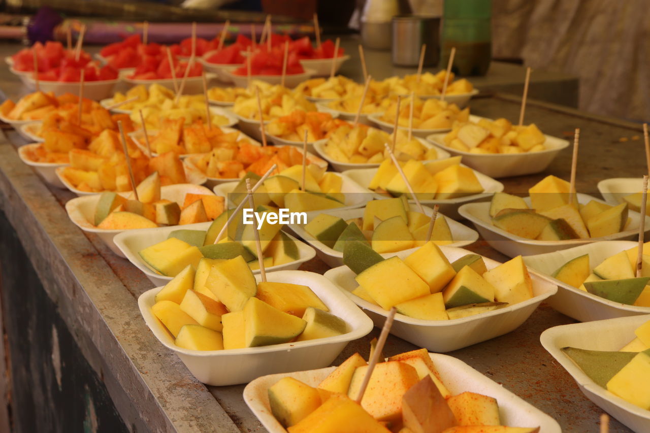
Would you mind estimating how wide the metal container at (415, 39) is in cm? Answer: 8.4 cm.
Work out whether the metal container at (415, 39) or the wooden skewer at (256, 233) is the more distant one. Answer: The metal container.
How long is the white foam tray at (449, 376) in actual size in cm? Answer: 18.3 cm.
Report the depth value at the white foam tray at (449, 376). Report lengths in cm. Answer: 67.5 cm.
